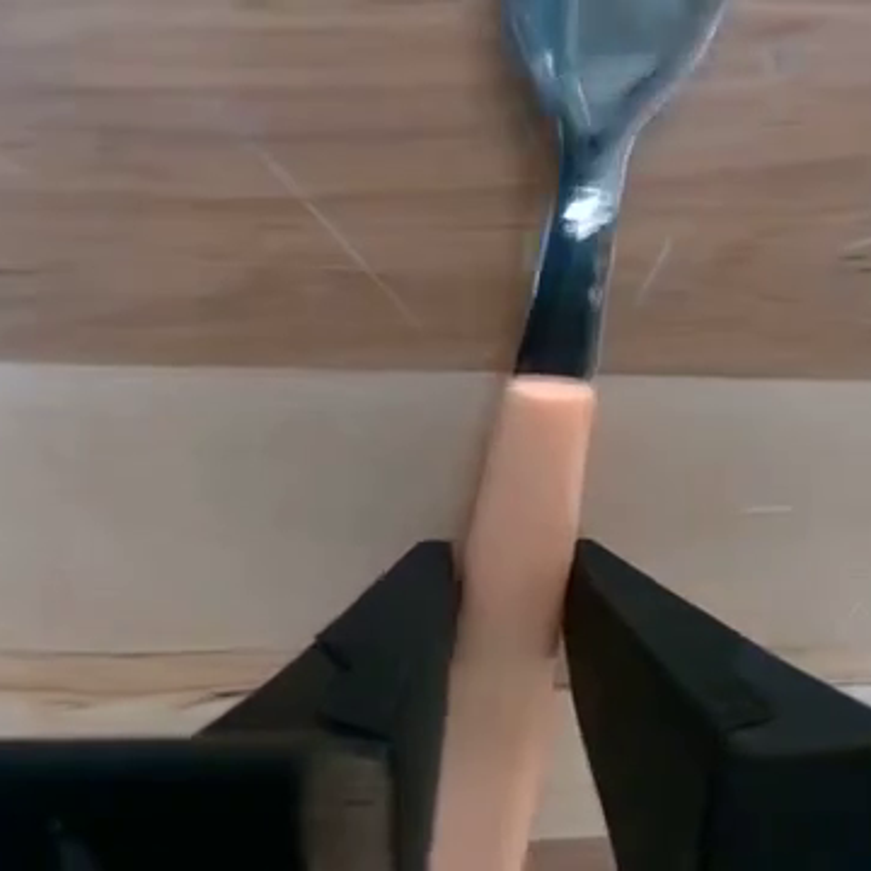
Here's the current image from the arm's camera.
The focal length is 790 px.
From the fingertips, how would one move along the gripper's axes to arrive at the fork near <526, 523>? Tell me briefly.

I'd say 0.1 centimeters right, 1.1 centimeters up and 0.7 centimeters back.

